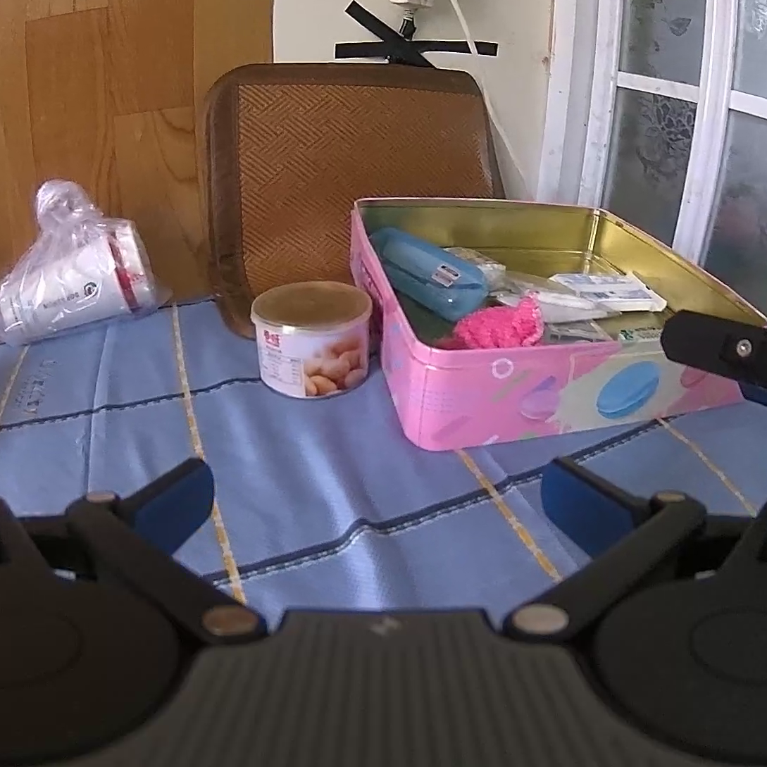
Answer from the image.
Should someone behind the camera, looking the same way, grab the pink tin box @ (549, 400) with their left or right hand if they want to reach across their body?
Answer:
left
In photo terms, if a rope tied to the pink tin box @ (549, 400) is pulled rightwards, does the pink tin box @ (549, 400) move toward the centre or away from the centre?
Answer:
away from the centre
